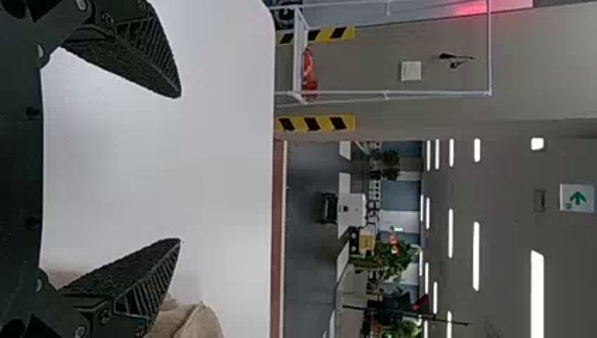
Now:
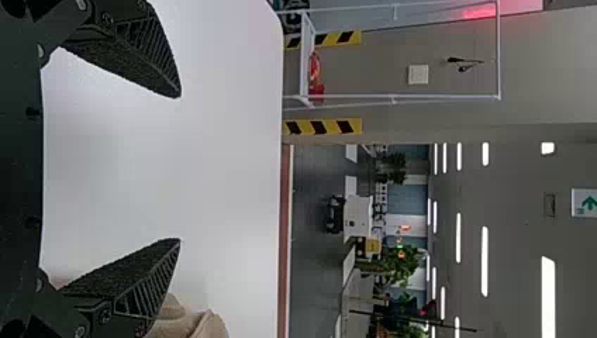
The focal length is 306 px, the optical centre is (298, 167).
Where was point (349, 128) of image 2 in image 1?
[342, 125]
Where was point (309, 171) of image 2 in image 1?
[302, 167]
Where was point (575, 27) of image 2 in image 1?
[564, 24]
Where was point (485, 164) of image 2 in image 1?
[476, 160]
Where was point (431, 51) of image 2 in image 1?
[423, 47]
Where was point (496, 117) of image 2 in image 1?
[487, 113]
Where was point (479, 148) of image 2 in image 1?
[471, 144]
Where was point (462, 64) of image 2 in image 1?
[454, 60]
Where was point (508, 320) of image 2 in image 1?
[499, 313]
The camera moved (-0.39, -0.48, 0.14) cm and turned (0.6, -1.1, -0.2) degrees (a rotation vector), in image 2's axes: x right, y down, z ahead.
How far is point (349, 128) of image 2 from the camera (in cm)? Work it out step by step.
Same point in image 1: (342, 125)
Lens distortion: small
Without the rotation = (342, 125) rotated by (-0.6, 1.1, 0.2) degrees = (348, 128)
Shift in x = 348 - 349 = -1 px, too small to triangulate
Depth by eye ≈ 211.1 cm
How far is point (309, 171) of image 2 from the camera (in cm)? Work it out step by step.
Same point in image 1: (302, 167)
Lens distortion: small
Without the rotation = (302, 167) rotated by (-0.6, 1.1, 0.2) degrees = (308, 170)
Shift in x = 308 - 309 = -1 px, too small to triangulate
Depth by eye ≈ 388.8 cm
